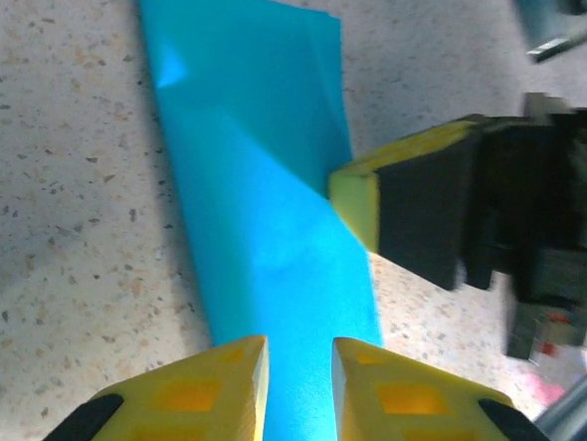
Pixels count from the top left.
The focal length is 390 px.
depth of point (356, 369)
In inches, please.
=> Roughly 2.9 in.
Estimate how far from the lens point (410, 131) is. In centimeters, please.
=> Roughly 21.9 cm.
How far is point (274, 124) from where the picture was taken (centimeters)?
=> Roughly 16.5 cm.
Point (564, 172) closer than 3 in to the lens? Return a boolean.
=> False
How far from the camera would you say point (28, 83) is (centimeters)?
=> Roughly 11.6 cm.
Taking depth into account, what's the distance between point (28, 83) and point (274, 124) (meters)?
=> Roughly 0.087 m.
